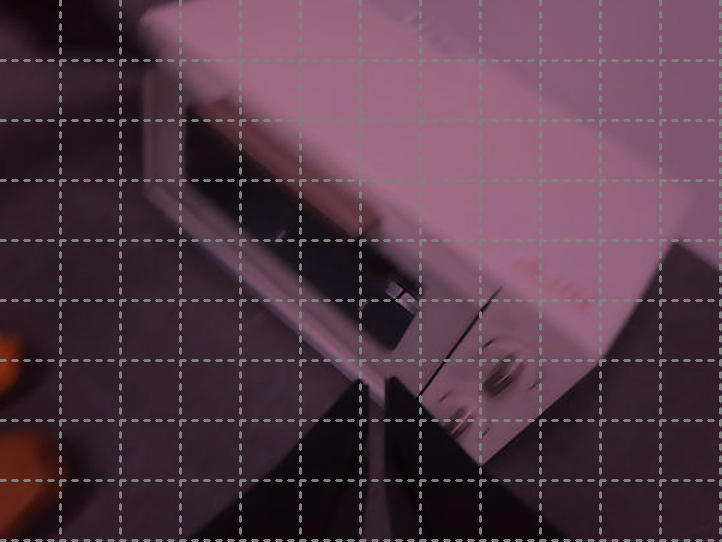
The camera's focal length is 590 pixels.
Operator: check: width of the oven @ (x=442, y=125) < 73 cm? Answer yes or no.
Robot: yes
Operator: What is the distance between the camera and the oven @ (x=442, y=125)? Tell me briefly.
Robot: About 40.8 cm.
